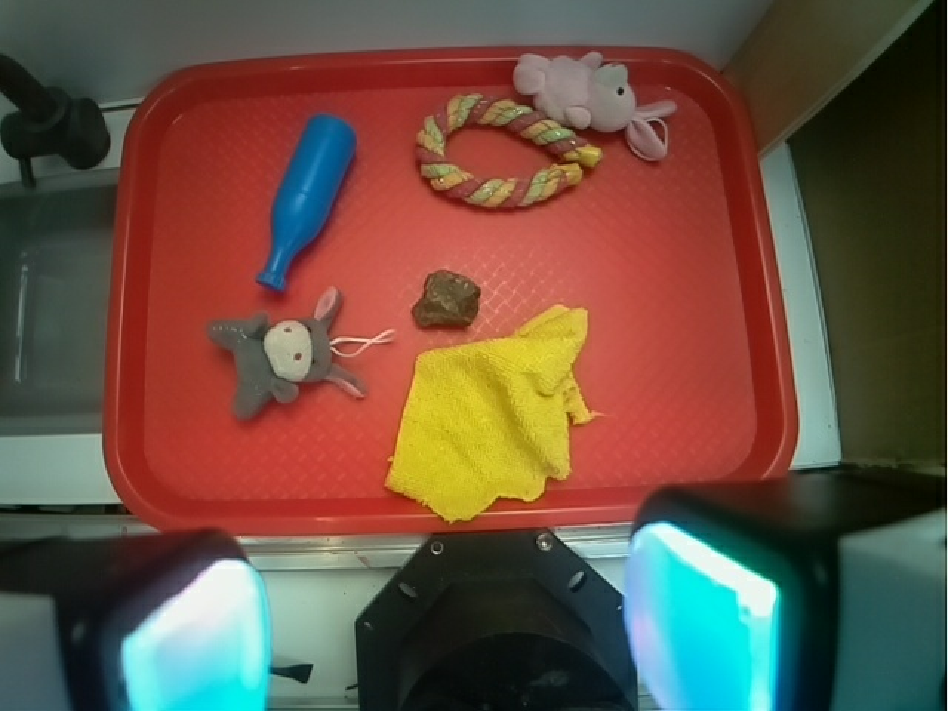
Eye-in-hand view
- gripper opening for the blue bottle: 1.2 inches.
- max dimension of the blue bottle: 4.1 inches.
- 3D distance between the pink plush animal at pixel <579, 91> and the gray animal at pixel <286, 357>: 9.0 inches.
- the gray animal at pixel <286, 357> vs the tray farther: The tray.
